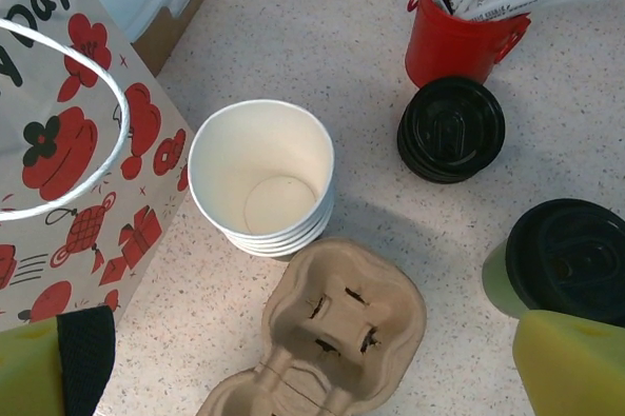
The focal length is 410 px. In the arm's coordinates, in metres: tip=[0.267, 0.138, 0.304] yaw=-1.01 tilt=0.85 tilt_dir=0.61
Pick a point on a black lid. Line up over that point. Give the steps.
Black lid: at (452, 124)
Going straight down, the gripper lands at: (328, 343)
Error right in the picture ≈ 0.118 m
Error up in the picture ≈ 0.183 m
Picture right, in the arm's axes = (cos(yaw), sin(yaw)) = (cos(-1.01), sin(-1.01)) = (0.532, -0.847)
Picture up, in the arm's axes = (-sin(yaw), cos(yaw)) = (0.847, 0.532)
Move = error right × picture right + error up × picture up = 0.118 × (0.532, -0.847) + 0.183 × (0.847, 0.532) = (0.218, -0.003) m
New position = tip + move = (0.267, 0.138) + (0.218, -0.003) = (0.485, 0.135) m
Length of the move = √(0.218² + (-0.003)²) = 0.218 m
Already lined up (within 0.02 m)? 0.218 ≥ 0.02, so no
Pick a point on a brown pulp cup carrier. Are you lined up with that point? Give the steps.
Brown pulp cup carrier: at (345, 319)
Going straight down, the gripper lands at: (328, 343)
Error right in the picture ≈ 0.013 m
Error up in the picture ≈ 0.018 m
Picture right, in the arm's axes = (cos(yaw), sin(yaw)) = (cos(-1.01), sin(-1.01)) = (0.532, -0.847)
Picture up, in the arm's axes = (-sin(yaw), cos(yaw)) = (0.847, 0.532)
Move = error right × picture right + error up × picture up = 0.013 × (0.532, -0.847) + 0.018 × (0.847, 0.532) = (0.022, -0.001) m
New position = tip + move = (0.267, 0.138) + (0.022, -0.001) = (0.289, 0.137) m
Length of the move = √(0.022² + (-0.001)²) = 0.022 m
Lined up (within 0.02 m)? 0.022 ≥ 0.02, so no
